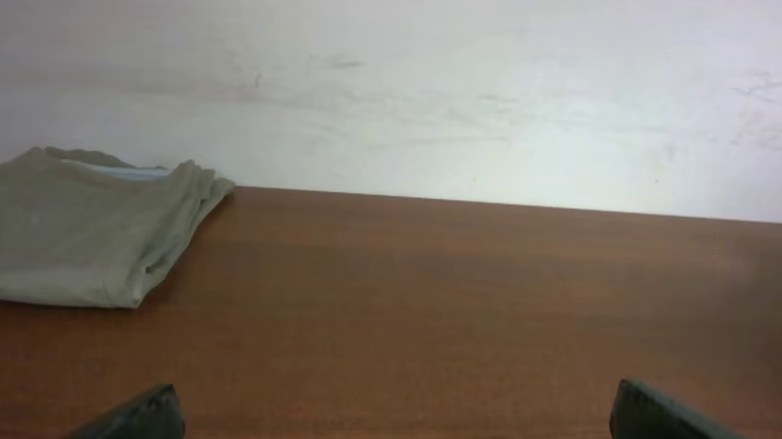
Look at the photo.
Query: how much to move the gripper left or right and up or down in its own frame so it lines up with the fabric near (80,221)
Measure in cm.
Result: To line the gripper up with the fabric near (80,221) in its own frame, it should move 30.5 centimetres left and 9.0 centimetres down.
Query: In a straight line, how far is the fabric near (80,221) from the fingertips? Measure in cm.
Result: The distance from the fingertips to the fabric near (80,221) is 44.7 centimetres.
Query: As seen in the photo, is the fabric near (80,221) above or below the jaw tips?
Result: The fabric near (80,221) appears above the jaw tips in the photo.
